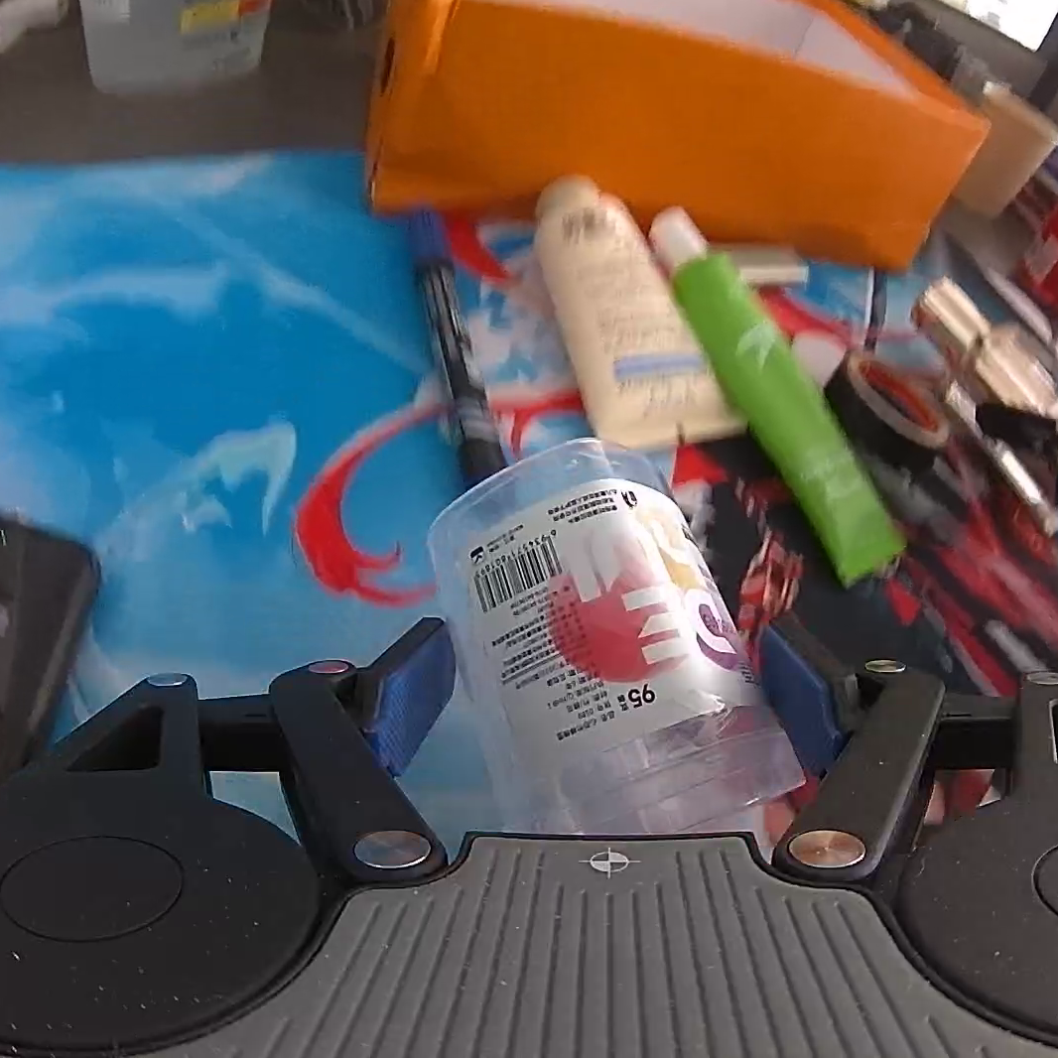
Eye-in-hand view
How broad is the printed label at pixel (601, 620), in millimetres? 43 mm wide.
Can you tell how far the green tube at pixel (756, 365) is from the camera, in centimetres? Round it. About 26 cm from the camera.
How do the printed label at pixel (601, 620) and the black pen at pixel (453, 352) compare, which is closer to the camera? Pretty sure it's the printed label.
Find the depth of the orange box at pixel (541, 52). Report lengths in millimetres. It's about 248 mm away.
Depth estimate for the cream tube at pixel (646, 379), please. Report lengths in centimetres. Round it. About 25 cm.
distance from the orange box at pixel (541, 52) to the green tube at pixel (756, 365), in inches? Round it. Best guess: 6 in.
